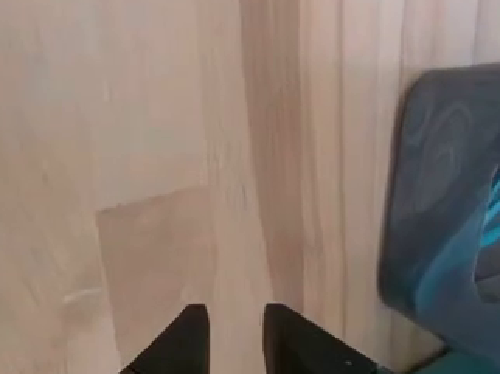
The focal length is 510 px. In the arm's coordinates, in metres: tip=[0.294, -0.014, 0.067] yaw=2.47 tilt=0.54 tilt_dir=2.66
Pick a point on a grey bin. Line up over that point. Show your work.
Grey bin: at (479, 249)
Where the gripper would land: (110, 236)
Offset right in the picture ≈ 0.139 m
Offset up in the picture ≈ -0.013 m
Picture right, in the arm's axes = (cos(yaw), sin(yaw)) = (cos(2.47), sin(2.47)) = (-0.783, 0.622)
Picture up, in the arm's axes = (-sin(yaw), cos(yaw)) = (-0.622, -0.783)
Move = offset right * picture right + offset up * picture up = 0.139 * (-0.783, 0.622) + (-0.013) * (-0.622, -0.783) = (-0.101, 0.097) m
New position = tip + move = (0.294, -0.014) + (-0.101, 0.097) = (0.193, 0.083) m
Distance to move = sqrt((-0.101)^2 + 0.097^2) = 0.140 m
Lined up already (within 0.02 m)? 0.140 >= 0.02, so no
